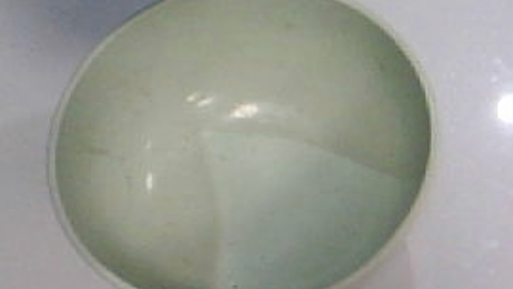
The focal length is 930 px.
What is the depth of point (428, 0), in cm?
41.8
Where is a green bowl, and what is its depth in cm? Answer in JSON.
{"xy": [240, 141], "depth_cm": 37.0}
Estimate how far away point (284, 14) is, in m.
0.347
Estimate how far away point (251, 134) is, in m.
0.371
